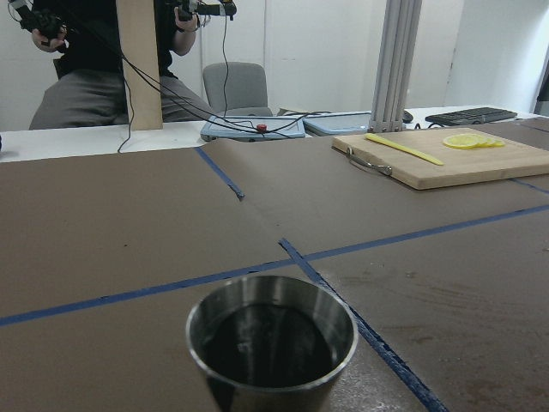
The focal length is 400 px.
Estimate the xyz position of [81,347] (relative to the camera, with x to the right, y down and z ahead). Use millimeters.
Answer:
(-127, 91, 260)

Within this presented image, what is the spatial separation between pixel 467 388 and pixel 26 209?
0.459 metres

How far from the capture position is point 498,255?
1.269 feet

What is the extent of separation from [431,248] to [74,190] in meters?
0.428

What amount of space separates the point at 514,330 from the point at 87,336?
0.300 meters

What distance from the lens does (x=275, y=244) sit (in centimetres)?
39.3

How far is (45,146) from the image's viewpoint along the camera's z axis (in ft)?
3.399

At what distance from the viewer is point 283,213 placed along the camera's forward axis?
0.458 meters

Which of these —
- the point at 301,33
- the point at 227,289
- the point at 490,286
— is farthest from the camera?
the point at 301,33

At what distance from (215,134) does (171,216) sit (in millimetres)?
701

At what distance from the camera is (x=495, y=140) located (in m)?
0.729

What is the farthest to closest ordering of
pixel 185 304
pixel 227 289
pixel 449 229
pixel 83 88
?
pixel 83 88 > pixel 449 229 > pixel 185 304 > pixel 227 289

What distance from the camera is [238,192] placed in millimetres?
506

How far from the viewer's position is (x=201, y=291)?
31.9 centimetres

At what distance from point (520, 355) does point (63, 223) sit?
42.4 cm

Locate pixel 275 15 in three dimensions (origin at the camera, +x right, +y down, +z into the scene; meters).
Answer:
(0.005, -1.226, 2.543)

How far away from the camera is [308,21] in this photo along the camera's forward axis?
104.26 inches

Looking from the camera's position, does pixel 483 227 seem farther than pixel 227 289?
Yes

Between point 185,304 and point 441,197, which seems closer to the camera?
point 185,304

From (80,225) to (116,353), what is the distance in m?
0.204

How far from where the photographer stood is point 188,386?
0.234 meters

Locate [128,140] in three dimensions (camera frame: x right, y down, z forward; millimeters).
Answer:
(-406, -188, 1105)

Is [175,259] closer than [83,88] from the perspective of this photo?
Yes
